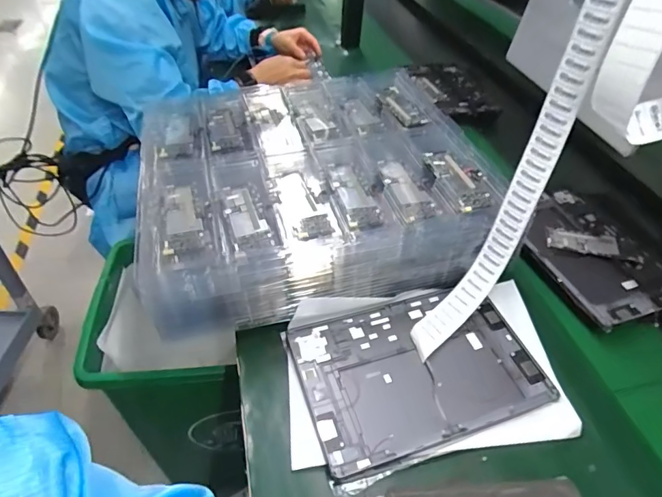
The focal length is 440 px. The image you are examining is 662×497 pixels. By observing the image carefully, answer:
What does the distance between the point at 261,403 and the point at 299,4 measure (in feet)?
4.230

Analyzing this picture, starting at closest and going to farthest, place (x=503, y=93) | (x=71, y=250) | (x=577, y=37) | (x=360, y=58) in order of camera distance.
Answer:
(x=577, y=37) → (x=503, y=93) → (x=360, y=58) → (x=71, y=250)

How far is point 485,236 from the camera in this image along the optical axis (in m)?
0.501

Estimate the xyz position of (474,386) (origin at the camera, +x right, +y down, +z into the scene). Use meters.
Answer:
(0.153, 0.147, 0.469)

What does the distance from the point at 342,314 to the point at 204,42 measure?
79.9cm

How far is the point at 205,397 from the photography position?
0.726m

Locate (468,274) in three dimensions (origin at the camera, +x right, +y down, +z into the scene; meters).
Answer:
(0.163, 0.031, 0.523)

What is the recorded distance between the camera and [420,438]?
16.90 inches

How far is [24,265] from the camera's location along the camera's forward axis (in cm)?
149.4

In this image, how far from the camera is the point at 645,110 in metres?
0.375

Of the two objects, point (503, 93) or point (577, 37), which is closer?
point (577, 37)

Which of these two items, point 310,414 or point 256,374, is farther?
point 256,374

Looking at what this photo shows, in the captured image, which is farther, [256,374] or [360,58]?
[360,58]

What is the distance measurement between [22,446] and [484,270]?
0.455 meters

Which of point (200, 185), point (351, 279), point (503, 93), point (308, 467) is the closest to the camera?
point (308, 467)

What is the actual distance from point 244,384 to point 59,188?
2.509 feet

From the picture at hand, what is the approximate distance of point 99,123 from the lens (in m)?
0.835

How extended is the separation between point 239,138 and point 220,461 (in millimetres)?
632

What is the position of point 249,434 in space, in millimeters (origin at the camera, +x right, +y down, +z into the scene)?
(-81, 185, 438)

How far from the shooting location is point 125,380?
24.87 inches

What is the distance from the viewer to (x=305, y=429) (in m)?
0.432

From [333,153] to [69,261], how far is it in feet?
4.312

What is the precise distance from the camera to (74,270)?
5.059 ft
